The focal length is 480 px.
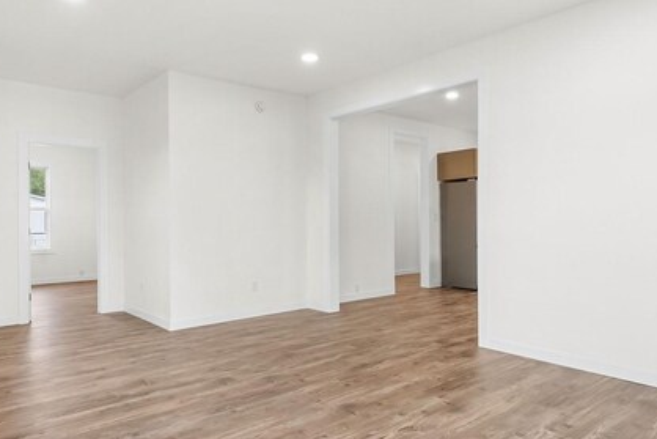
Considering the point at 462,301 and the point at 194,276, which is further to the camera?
the point at 462,301

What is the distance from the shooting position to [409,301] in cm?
657

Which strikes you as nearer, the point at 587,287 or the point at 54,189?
the point at 587,287

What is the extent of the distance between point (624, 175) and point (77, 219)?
8.68 metres

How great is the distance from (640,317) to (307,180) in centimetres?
377

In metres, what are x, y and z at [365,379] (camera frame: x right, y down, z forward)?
(0.25, 1.10, 3.32)

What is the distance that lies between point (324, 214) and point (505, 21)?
286 centimetres

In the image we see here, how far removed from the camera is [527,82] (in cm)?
387

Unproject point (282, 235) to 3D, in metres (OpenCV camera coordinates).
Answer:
(-0.57, 0.19, 5.82)

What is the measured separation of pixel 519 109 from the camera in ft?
12.9

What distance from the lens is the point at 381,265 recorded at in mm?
7043

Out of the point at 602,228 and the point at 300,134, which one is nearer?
the point at 602,228

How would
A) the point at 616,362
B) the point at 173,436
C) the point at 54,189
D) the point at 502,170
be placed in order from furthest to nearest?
the point at 54,189 > the point at 502,170 > the point at 616,362 > the point at 173,436

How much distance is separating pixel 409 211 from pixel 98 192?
6150 mm

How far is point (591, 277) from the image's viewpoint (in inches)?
139

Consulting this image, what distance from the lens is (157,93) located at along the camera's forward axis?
5051mm

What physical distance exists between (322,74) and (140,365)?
3.35m

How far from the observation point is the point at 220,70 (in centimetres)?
484

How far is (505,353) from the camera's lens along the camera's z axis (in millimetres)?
3984

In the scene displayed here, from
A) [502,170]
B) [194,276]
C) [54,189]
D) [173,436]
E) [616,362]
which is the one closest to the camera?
[173,436]

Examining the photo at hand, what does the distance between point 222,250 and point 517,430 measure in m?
3.53

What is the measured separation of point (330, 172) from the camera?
5.77 metres

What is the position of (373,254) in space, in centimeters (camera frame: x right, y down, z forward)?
(63, 50, 695)
